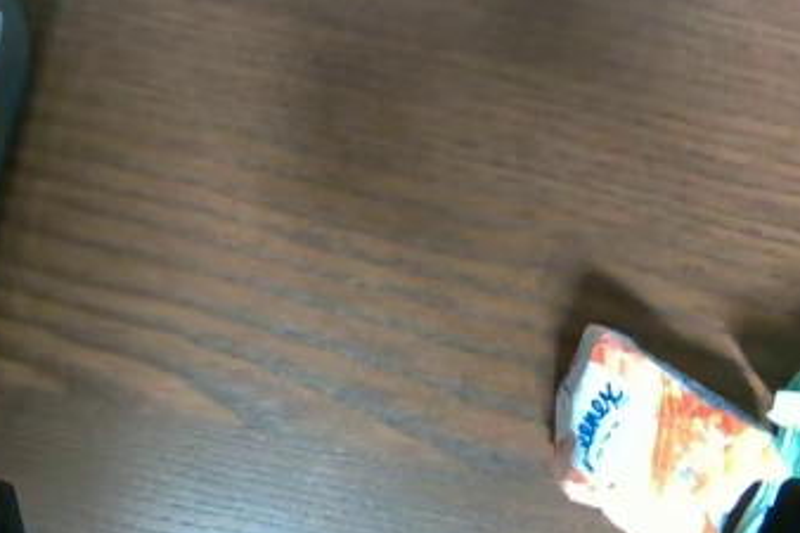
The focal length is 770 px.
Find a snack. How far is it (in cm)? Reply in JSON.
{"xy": [663, 453], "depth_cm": 21.7}
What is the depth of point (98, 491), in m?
0.253
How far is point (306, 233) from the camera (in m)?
0.263
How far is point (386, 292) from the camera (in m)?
0.261
